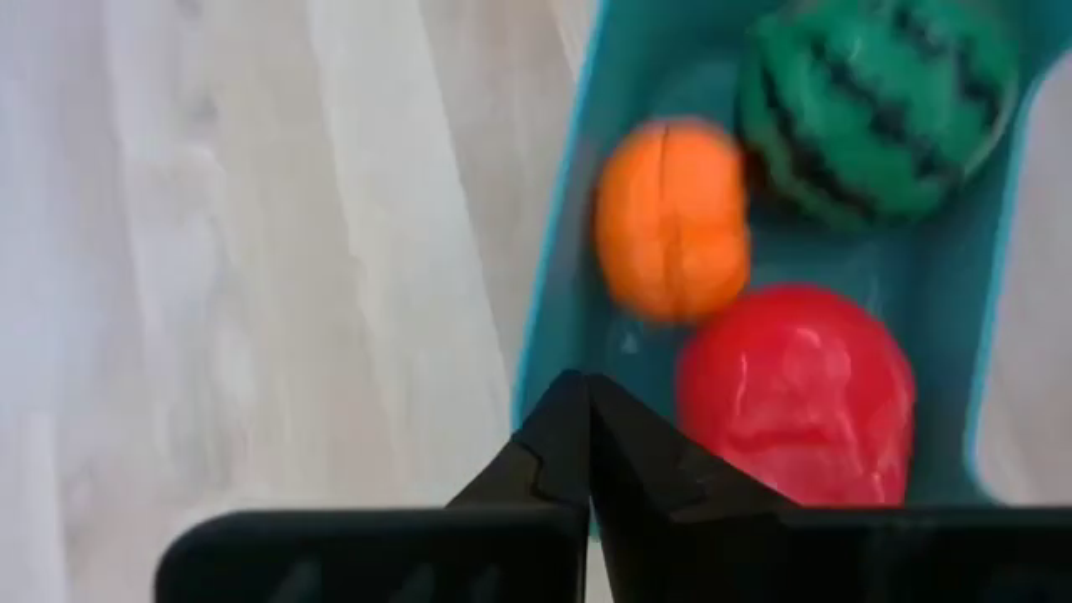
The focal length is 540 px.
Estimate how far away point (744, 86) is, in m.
0.133
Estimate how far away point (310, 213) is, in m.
0.198
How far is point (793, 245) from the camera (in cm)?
15.1
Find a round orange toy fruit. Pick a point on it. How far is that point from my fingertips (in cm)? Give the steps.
Where the fingertips would meet: pixel (590, 401), depth ≈ 11.0 cm
Round orange toy fruit: pixel (672, 226), depth ≈ 12.7 cm
Ahead = object depth - fingertip depth = 12.7 - 11.0 = 1.7 cm
Right of the fingertips ≈ 2.1 cm
Down from the fingertips ≈ -3.8 cm
Total distance = √(ahead² + right² + down²) = √(1.7² + 2.1² + (-3.8)²) = 4.7 cm
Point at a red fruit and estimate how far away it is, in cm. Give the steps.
Position in the image: (794, 371)
Edges: (679, 388), (913, 401)
Apparent size = √((913 - 679)² + (401 - 388)²) = 234 px
True size ≈ 4.9 cm
Distance = focal length · true size / apparent size = 540 · 4.9 / 234 = 11.3 cm
